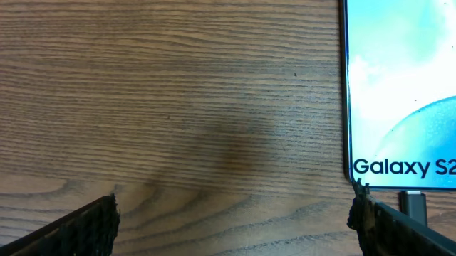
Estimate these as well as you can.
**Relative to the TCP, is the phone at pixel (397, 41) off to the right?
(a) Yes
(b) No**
(a)

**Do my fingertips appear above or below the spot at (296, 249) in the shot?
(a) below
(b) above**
(b)

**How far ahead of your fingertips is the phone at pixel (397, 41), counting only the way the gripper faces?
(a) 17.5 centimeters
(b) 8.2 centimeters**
(b)

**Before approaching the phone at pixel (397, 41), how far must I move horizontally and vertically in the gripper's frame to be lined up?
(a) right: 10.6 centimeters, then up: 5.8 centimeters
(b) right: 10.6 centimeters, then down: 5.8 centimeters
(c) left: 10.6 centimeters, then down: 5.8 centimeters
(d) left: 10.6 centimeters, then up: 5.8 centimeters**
(a)

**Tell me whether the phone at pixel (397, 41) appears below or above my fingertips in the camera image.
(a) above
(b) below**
(a)

